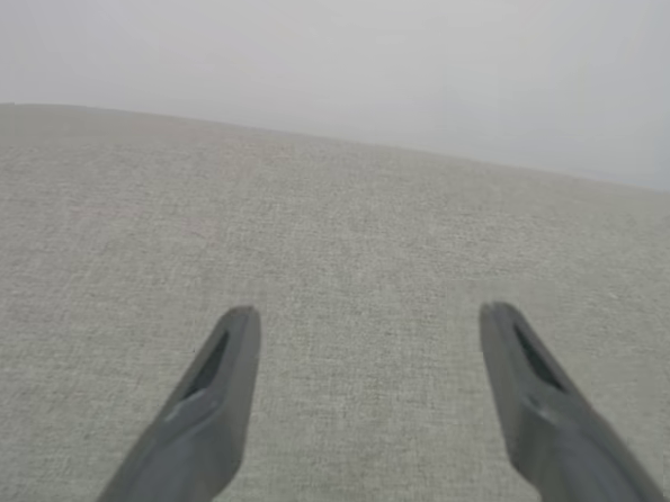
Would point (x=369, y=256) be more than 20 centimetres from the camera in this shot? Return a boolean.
True
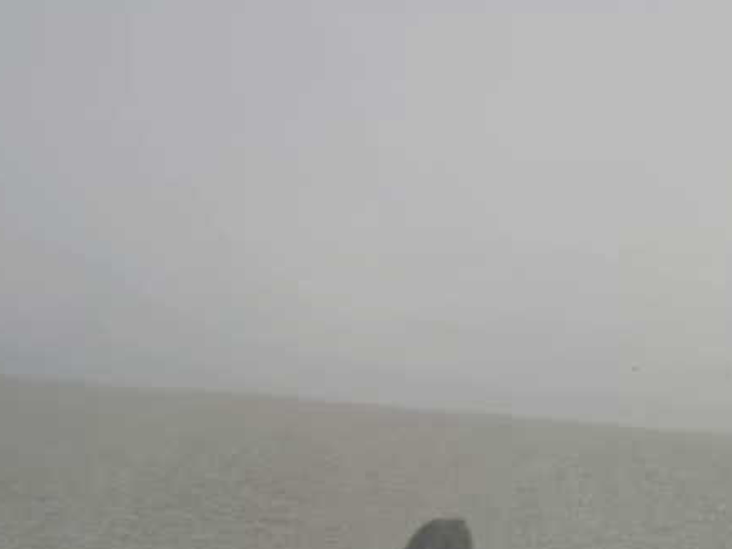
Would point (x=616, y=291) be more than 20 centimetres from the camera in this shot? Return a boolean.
True
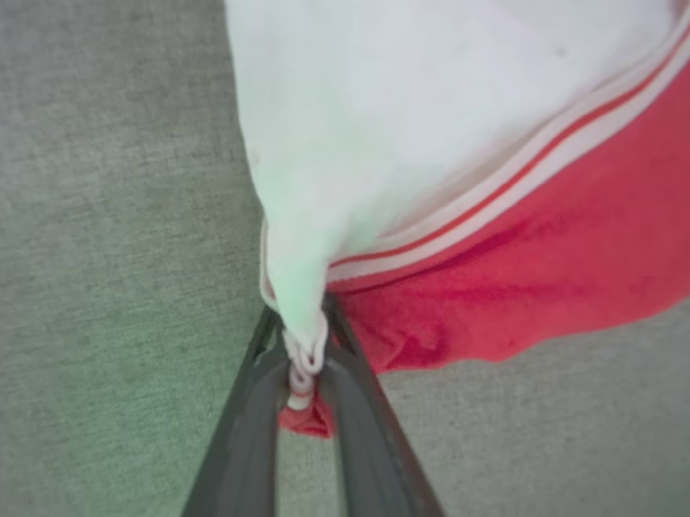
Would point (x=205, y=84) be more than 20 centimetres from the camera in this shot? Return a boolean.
False
